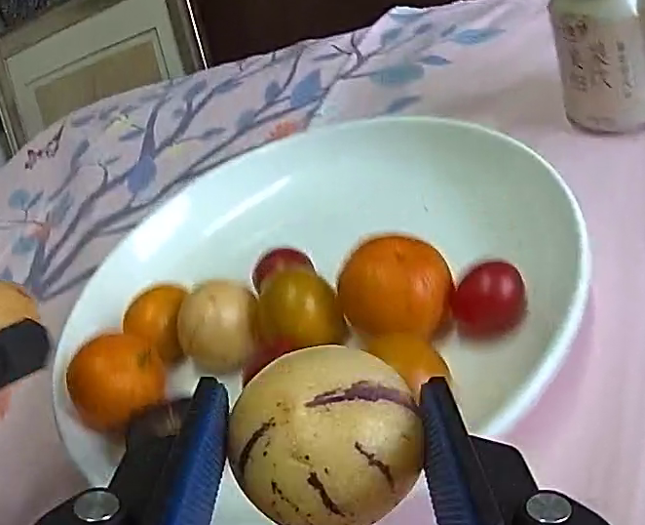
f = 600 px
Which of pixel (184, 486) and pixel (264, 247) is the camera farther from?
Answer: pixel (264, 247)
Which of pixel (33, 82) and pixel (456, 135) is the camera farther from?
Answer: pixel (33, 82)
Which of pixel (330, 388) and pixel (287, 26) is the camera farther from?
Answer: pixel (287, 26)
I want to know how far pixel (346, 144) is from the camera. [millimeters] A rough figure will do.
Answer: 356
